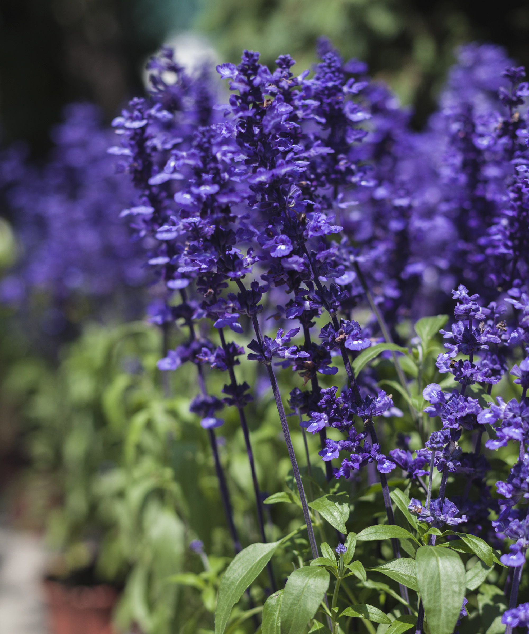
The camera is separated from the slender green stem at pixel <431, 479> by 40 centimetres.
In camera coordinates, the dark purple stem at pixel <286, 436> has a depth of 41 centimetres.
